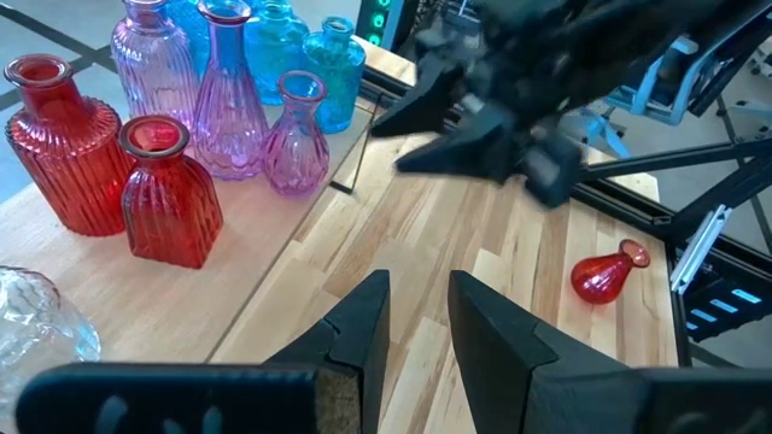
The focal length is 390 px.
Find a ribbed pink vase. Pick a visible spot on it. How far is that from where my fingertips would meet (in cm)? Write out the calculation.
Where the fingertips would meet: pixel (424, 288), depth ~ 11.0 cm
Ribbed pink vase: pixel (296, 166), depth ~ 33.2 cm
Ahead = object depth - fingertip depth = 33.2 - 11.0 = 22.2 cm
Right of the fingertips ~ -8.9 cm
Down from the fingertips ~ -6.4 cm
Straight-line distance = sqrt(ahead**2 + right**2 + down**2) = sqrt(22.2**2 + (-8.9)**2 + (-6.4)**2) = 24.8 cm
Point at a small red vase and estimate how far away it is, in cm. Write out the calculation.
Location: (598, 273)
Opposite edges: (576, 291), (648, 255)
Span in the image = sqrt((648 - 576)**2 + (291 - 255)**2) = 80 px
Real span ~ 10.4 cm
Distance from the camera = focal length * real span / span in the image = 390 * 10.4 / 80 = 50.7 cm
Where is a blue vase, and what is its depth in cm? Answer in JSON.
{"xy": [333, 53], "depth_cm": 36.7}
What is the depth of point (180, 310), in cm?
27.9
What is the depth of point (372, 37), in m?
2.129
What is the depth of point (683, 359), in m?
0.552
